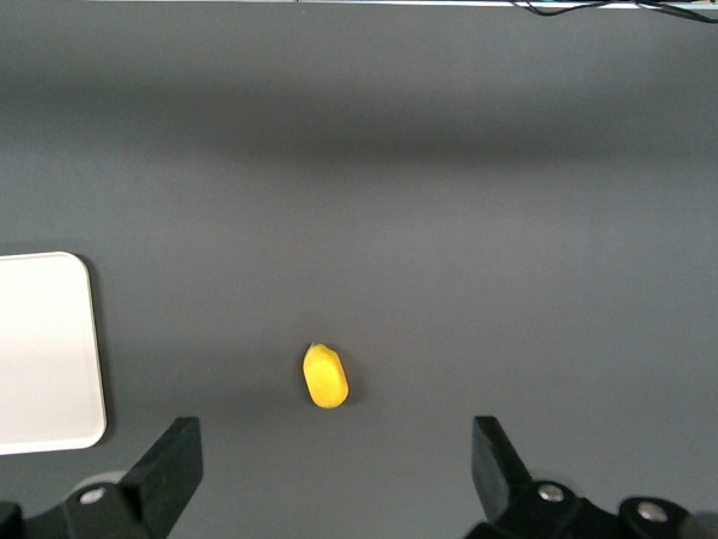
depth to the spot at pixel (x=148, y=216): 0.598 metres
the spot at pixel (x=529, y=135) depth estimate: 0.579 metres
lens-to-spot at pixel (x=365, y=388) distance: 0.620 metres
